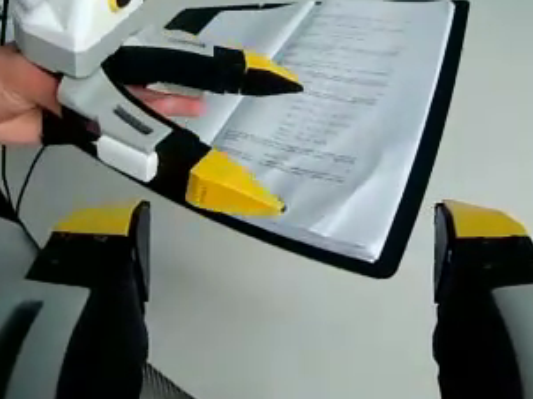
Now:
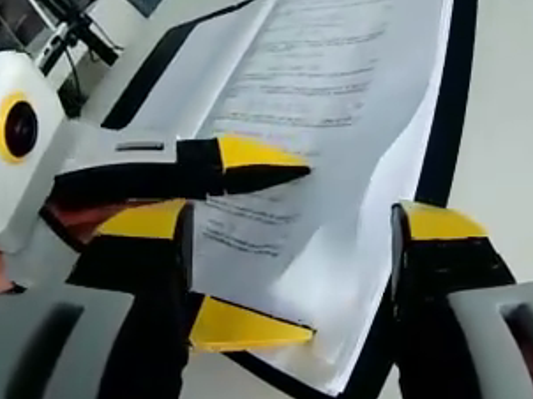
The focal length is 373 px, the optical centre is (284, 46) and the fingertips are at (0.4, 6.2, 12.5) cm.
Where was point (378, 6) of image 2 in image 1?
[393, 34]
